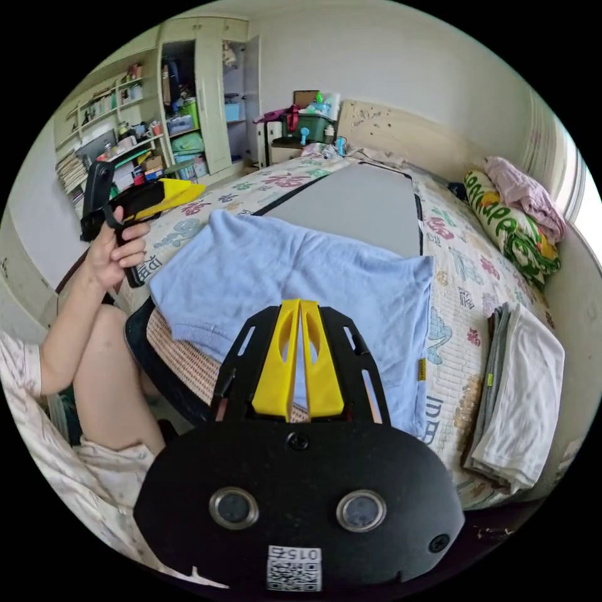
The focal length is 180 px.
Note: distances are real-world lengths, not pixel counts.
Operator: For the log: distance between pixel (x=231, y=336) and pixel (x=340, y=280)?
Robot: Approx. 0.381 meters.
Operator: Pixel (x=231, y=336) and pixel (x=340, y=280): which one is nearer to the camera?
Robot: Pixel (x=231, y=336).
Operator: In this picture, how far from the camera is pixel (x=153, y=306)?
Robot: Approx. 0.539 meters.
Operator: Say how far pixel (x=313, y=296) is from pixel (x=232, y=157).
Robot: Approx. 5.067 meters.
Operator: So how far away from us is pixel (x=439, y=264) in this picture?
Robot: Approx. 0.730 meters.
